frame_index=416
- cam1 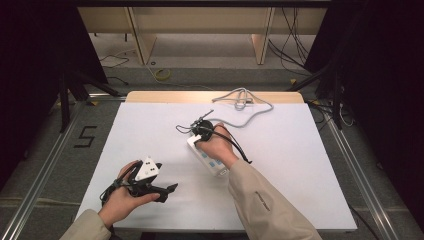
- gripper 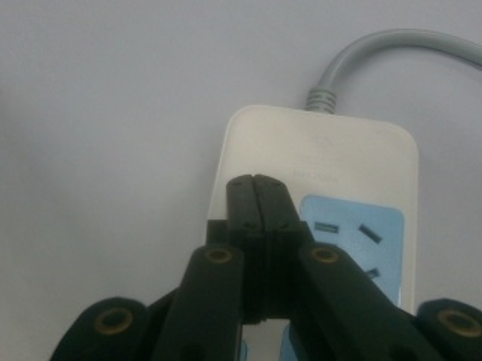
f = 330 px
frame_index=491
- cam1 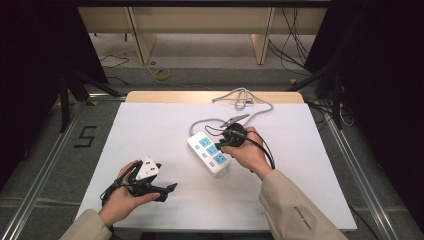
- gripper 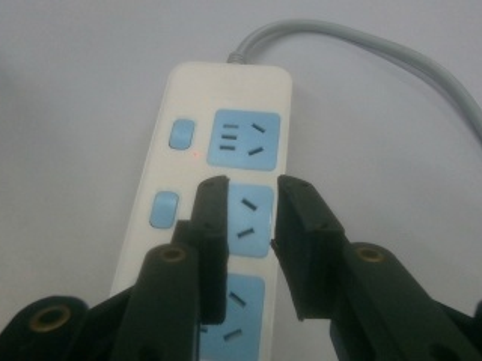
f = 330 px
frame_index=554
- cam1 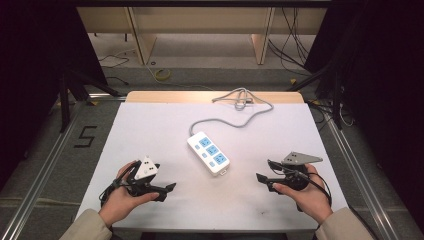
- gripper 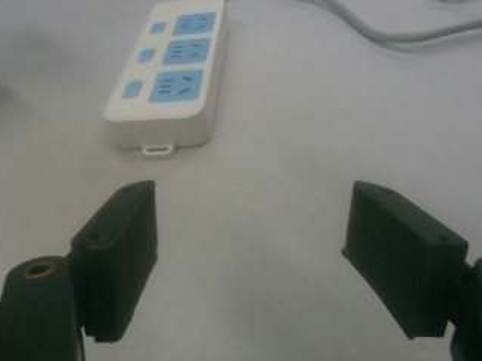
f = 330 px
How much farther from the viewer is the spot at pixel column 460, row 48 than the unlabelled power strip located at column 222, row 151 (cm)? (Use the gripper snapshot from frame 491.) 6.2 cm
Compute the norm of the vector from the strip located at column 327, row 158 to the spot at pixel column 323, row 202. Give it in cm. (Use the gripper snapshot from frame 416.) 1.6 cm
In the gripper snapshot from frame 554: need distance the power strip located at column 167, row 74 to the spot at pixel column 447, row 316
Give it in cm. 21.5 cm
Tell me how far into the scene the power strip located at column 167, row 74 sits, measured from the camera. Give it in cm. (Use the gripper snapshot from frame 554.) 23.2 cm
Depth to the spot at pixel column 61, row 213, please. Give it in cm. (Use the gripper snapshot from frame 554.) 20.5 cm
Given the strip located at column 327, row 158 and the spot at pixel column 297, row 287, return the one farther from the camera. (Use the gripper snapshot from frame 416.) the strip located at column 327, row 158
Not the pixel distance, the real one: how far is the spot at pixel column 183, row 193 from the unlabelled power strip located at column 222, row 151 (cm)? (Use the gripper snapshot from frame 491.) 2.9 cm
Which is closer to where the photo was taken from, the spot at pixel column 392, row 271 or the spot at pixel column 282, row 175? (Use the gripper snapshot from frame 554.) the spot at pixel column 392, row 271
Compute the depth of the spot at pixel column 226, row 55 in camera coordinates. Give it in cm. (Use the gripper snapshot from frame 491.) 22.8 cm
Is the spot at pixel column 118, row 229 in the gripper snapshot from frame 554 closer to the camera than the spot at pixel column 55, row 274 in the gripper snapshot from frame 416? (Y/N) Y
